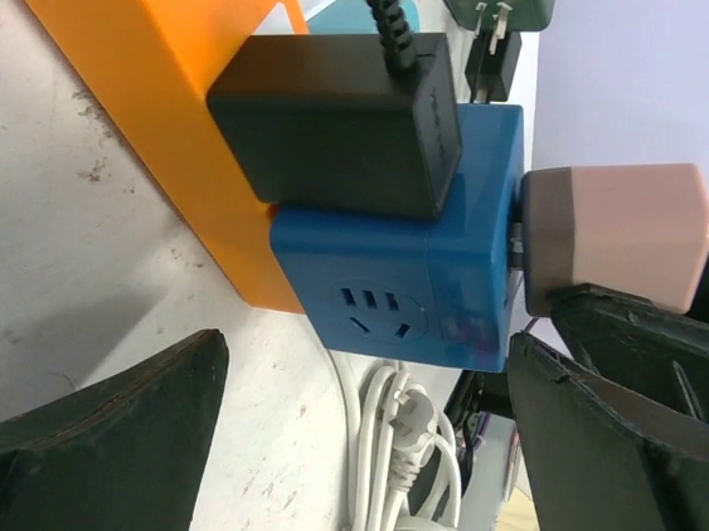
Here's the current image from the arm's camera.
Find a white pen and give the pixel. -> not in view
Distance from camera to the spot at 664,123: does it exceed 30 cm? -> yes
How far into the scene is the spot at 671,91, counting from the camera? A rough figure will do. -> about 60 cm
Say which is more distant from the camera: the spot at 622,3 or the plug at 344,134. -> the spot at 622,3
